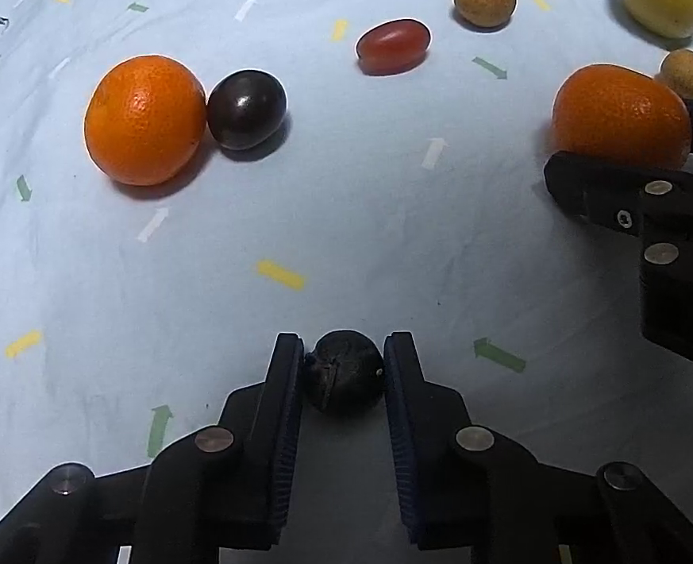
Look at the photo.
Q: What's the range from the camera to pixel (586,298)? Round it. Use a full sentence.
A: By my estimate, pixel (586,298) is 13 cm from the camera.
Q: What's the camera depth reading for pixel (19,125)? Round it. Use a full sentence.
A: Along the camera's viewing axis, pixel (19,125) is 18 cm out.
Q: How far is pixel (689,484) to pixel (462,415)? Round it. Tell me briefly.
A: Straight-line distance, pixel (689,484) to pixel (462,415): 8 cm.
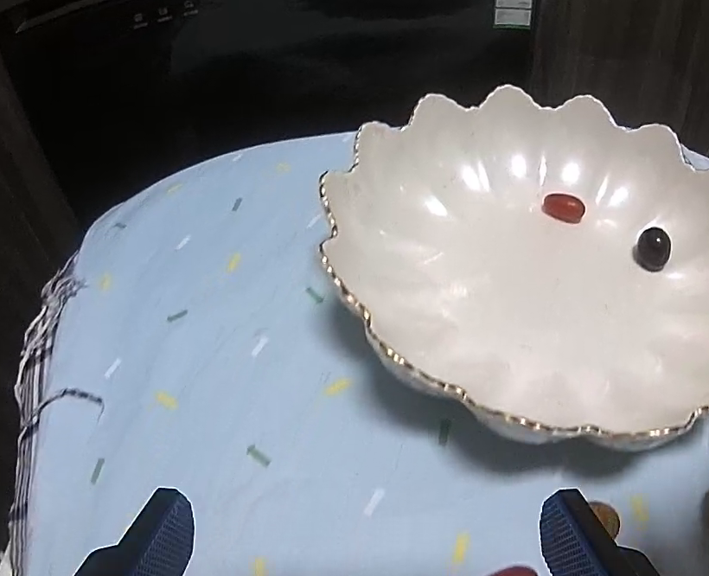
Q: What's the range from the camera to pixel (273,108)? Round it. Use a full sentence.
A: By my estimate, pixel (273,108) is 58 cm from the camera.
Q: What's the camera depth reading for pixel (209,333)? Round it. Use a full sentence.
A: Along the camera's viewing axis, pixel (209,333) is 32 cm out.
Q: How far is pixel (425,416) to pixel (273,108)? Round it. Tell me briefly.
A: Straight-line distance, pixel (425,416) to pixel (273,108): 43 cm.
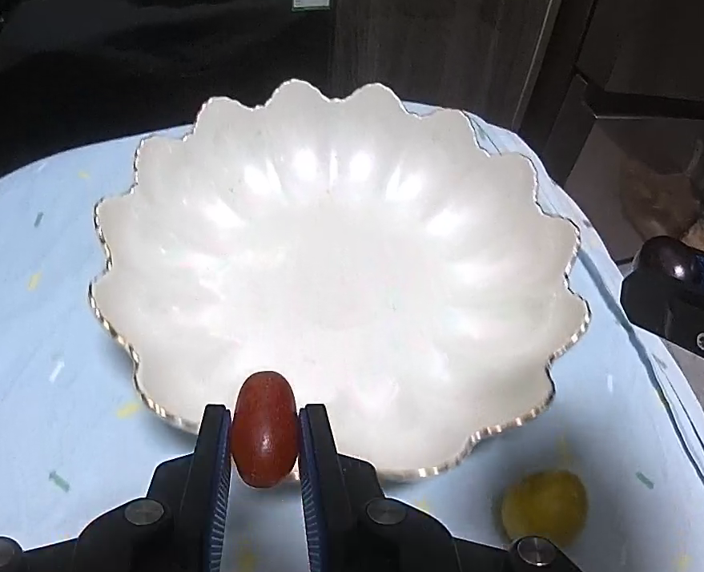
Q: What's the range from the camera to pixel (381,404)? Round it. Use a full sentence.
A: By my estimate, pixel (381,404) is 27 cm from the camera.
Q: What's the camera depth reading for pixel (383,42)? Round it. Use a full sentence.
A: Along the camera's viewing axis, pixel (383,42) is 55 cm out.
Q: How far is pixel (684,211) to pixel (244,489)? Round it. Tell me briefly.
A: Straight-line distance, pixel (684,211) to pixel (244,489): 111 cm.
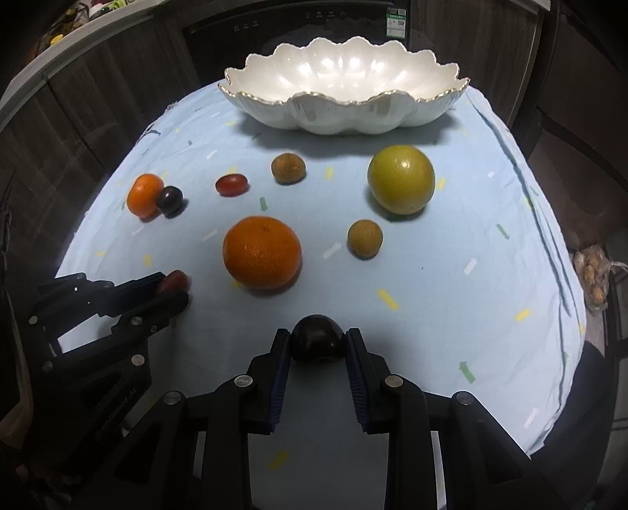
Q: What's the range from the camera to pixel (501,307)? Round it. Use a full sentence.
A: By my estimate, pixel (501,307) is 12 cm from the camera.
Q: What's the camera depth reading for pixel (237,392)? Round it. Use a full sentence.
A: Along the camera's viewing axis, pixel (237,392) is 7 cm out.
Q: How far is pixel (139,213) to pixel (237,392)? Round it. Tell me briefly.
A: Straight-line distance, pixel (139,213) to pixel (237,392): 21 cm.
